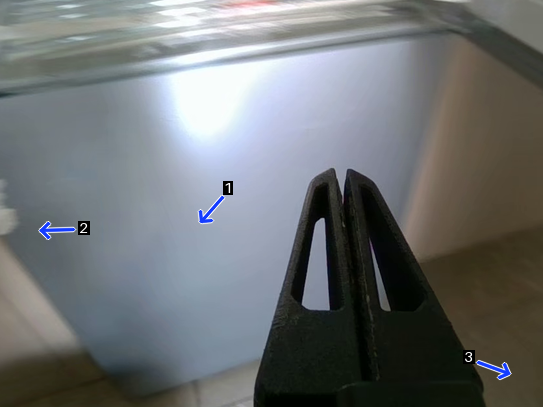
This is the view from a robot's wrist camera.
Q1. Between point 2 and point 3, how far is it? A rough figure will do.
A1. I'd say 1044 mm.

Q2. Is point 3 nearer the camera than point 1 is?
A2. no

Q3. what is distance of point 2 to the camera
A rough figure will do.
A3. I'd say 556 mm.

